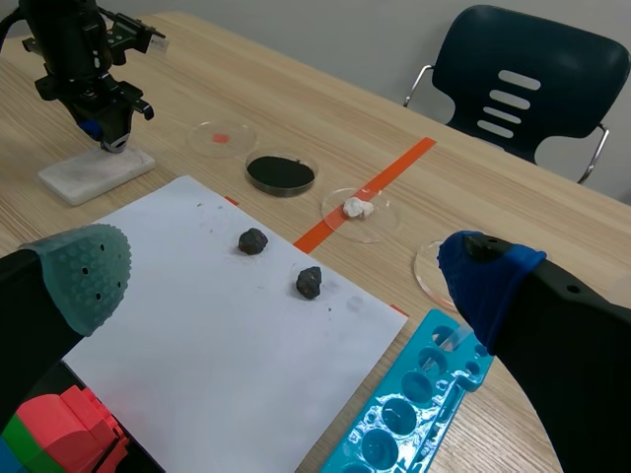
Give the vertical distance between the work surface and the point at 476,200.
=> It's 0.0 centimeters up.
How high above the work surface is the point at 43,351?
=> It's 21.0 centimeters up.
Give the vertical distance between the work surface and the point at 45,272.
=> It's 22.4 centimeters up.
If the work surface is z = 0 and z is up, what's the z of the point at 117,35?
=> Its height is 14.0 centimeters.
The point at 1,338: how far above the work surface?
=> It's 22.1 centimeters up.
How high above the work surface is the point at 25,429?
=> Its height is 5.7 centimeters.
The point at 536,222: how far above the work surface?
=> It's 0.0 centimeters up.
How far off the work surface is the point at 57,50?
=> Its height is 14.4 centimeters.
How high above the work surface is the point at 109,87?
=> It's 10.5 centimeters up.
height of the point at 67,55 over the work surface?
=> Its height is 14.1 centimeters.
